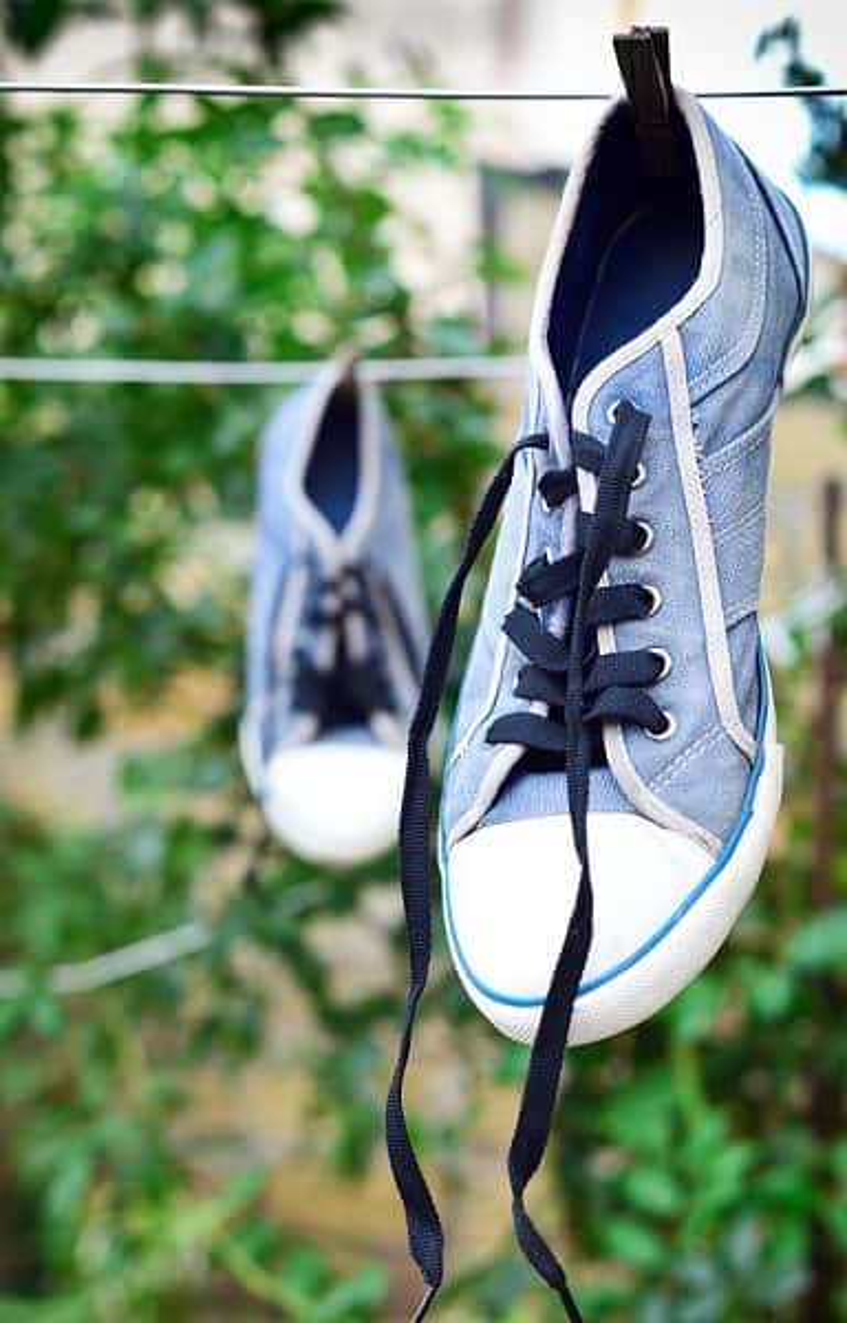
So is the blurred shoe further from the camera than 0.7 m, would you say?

Yes

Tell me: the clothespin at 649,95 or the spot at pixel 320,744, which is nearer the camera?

The clothespin at 649,95

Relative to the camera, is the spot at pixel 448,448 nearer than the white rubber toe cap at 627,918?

No

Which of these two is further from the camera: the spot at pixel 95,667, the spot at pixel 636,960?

The spot at pixel 95,667

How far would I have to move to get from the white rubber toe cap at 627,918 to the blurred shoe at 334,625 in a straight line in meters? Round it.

About 0.5 m

